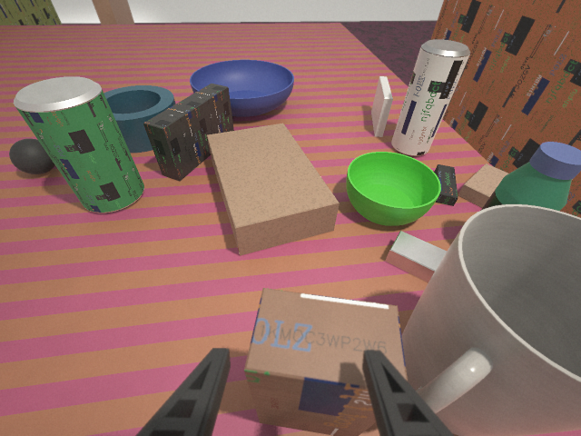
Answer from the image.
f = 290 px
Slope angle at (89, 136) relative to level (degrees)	90
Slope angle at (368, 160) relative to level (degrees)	86
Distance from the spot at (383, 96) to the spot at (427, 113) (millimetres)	76
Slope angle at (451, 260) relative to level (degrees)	89
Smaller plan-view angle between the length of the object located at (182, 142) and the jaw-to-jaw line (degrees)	67
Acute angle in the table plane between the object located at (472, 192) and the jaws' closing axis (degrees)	44
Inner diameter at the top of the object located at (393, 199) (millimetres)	93
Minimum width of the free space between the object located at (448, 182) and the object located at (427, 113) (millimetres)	34
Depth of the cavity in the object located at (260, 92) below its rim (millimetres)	43
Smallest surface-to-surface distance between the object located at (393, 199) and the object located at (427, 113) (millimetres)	64
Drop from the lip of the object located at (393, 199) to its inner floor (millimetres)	38
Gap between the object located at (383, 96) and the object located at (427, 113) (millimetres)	17
